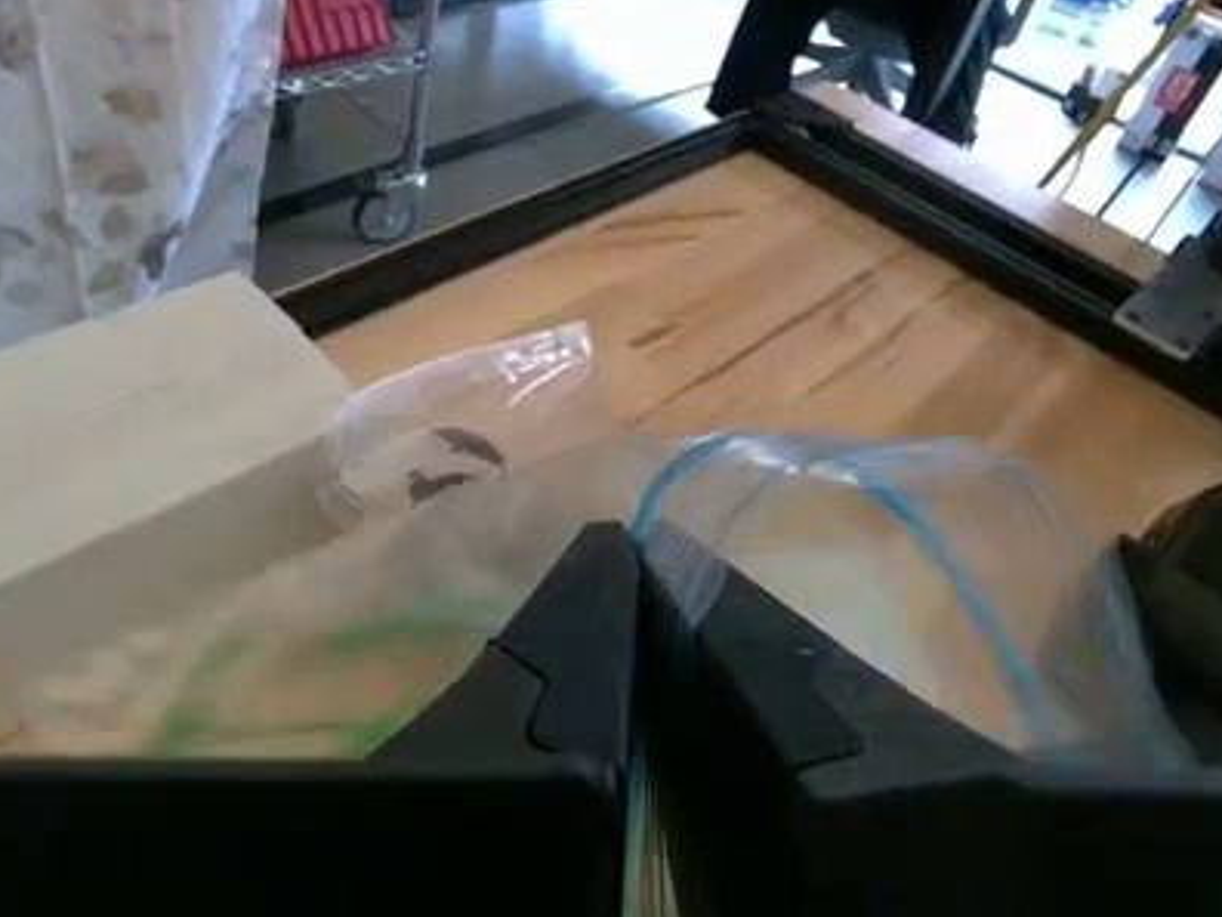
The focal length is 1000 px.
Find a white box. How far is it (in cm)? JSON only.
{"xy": [91, 470], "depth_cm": 33.5}
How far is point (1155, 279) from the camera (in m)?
0.655
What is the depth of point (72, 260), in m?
1.477
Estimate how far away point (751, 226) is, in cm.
68.1
